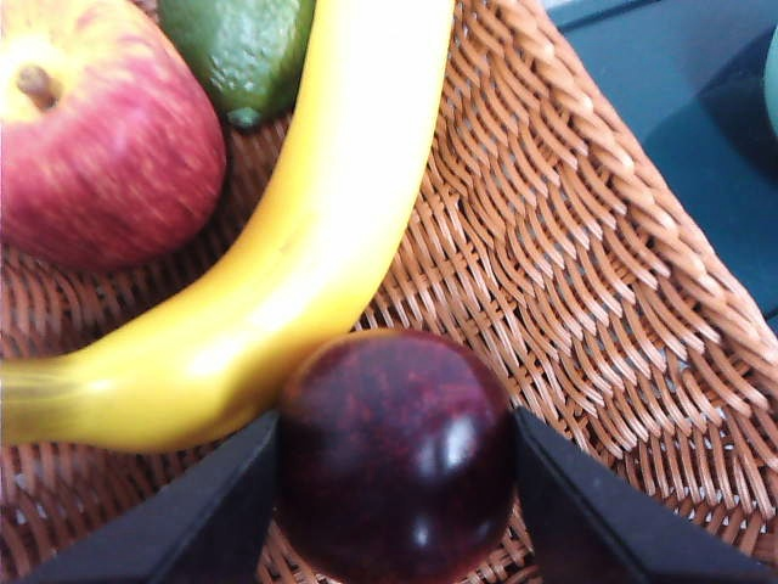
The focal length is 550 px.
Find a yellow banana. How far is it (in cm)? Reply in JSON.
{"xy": [304, 231], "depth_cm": 14.7}
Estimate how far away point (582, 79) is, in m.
0.16
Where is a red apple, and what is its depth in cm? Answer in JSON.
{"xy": [105, 134], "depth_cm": 12.9}
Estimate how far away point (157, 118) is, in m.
0.14
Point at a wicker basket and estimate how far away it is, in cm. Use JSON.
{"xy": [584, 280], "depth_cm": 16.8}
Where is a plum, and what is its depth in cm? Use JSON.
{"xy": [396, 456], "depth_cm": 10.3}
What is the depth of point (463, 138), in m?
0.19
